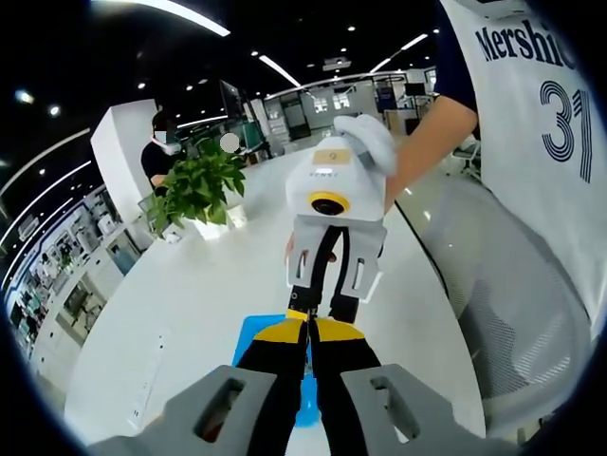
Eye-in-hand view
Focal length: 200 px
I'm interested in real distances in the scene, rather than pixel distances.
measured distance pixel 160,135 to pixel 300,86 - 499.6 centimeters
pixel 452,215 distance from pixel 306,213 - 32.7 centimeters
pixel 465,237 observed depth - 28.4 centimeters
